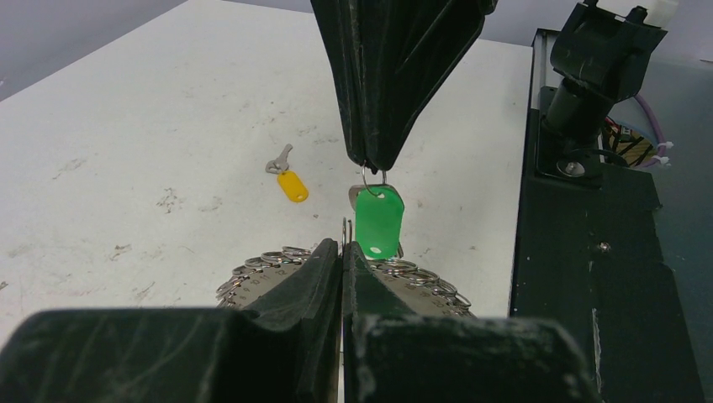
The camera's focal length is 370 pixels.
If a sensor reports each object's distance from the lens in meters, which reading would be lower, the green key at x=377, y=209 or the yellow-tagged key at x=288, y=180?
A: the green key
B: the yellow-tagged key
Answer:
A
If I tell someone to run a cable straight from the camera to one object, which needs less cable, the green key at x=377, y=209 or the yellow-tagged key at x=288, y=180?
A: the green key
B: the yellow-tagged key
Answer:
A
